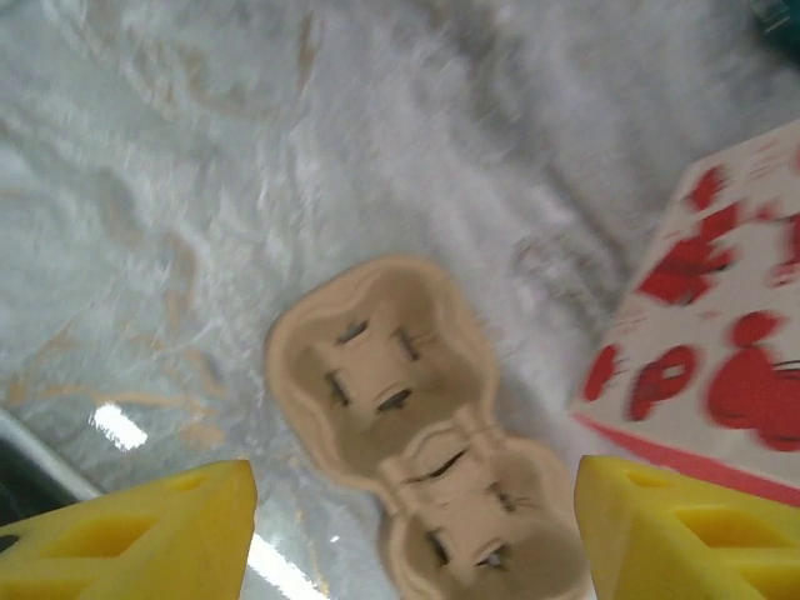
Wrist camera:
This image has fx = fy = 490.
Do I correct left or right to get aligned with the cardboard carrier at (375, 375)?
left
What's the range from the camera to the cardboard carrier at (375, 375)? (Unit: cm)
28.2 cm
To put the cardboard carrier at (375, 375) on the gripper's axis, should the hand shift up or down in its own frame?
down
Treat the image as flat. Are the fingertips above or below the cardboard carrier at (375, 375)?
below
